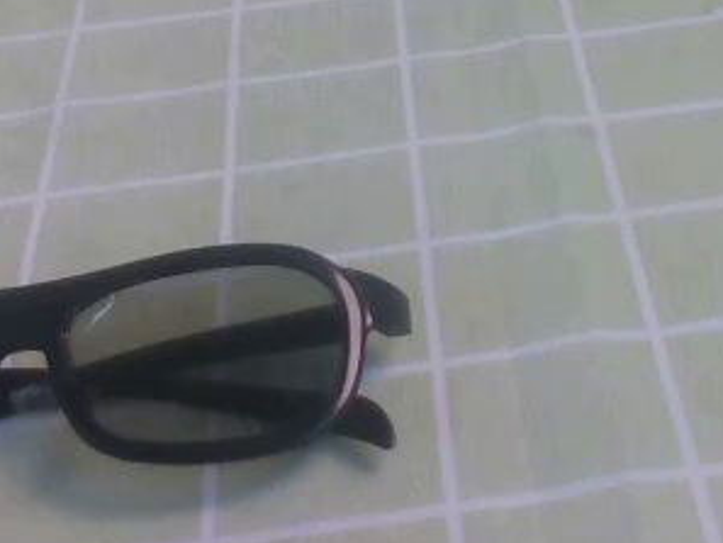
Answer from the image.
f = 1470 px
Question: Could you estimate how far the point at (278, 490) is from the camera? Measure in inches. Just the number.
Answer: 11.6

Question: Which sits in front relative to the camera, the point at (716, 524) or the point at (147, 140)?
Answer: point at (716, 524)

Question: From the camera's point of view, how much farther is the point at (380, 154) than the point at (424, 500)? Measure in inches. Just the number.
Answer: 3.3

